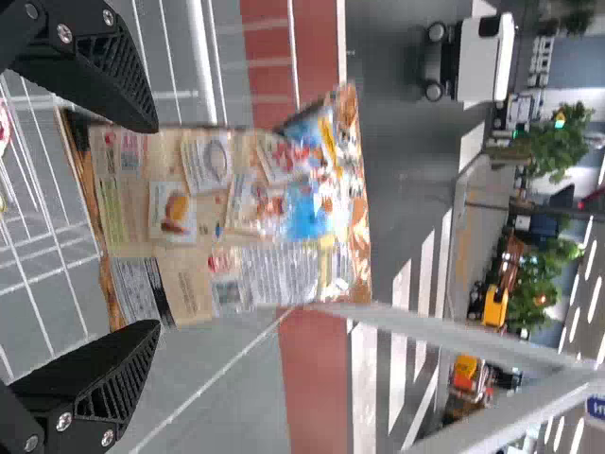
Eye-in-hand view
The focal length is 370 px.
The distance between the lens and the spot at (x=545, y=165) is 259.2 inches.
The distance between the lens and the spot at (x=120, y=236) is 9.6 inches.
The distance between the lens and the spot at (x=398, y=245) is 147.8 inches.
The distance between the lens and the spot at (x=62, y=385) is 4.2 inches.
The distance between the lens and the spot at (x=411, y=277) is 168.6 inches.
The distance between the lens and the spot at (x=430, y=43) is 139.3 inches.
